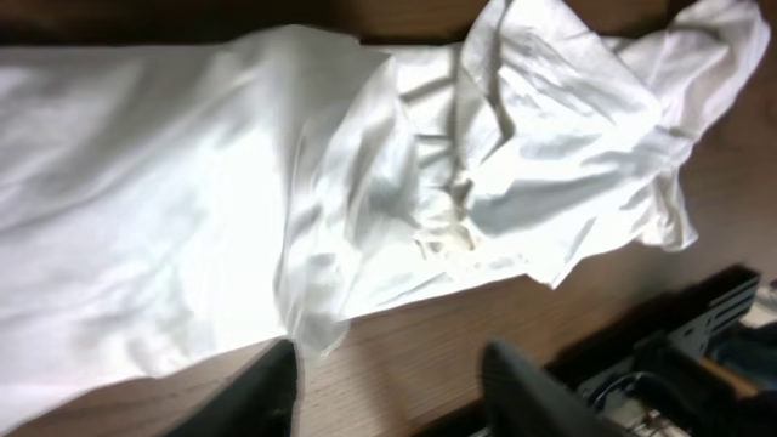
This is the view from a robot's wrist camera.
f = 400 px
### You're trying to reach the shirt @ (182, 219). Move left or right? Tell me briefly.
From what I can see, left.

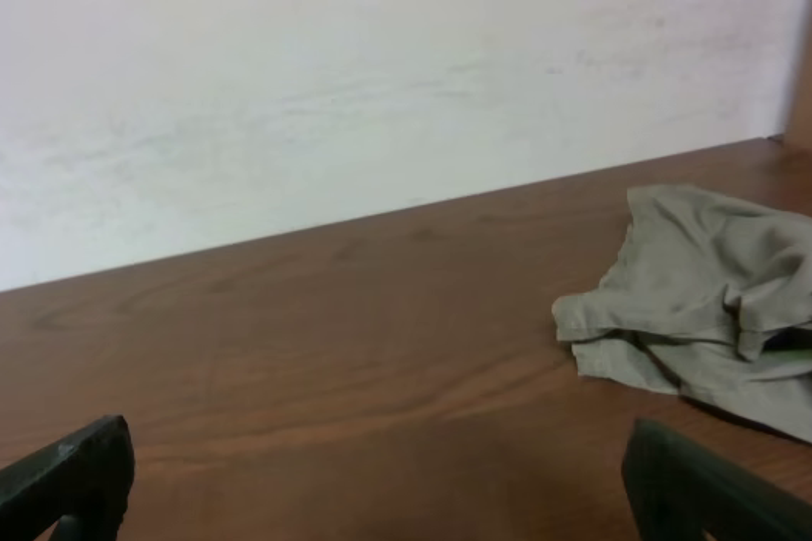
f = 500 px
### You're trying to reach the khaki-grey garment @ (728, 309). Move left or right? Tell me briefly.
From what I can see, right.

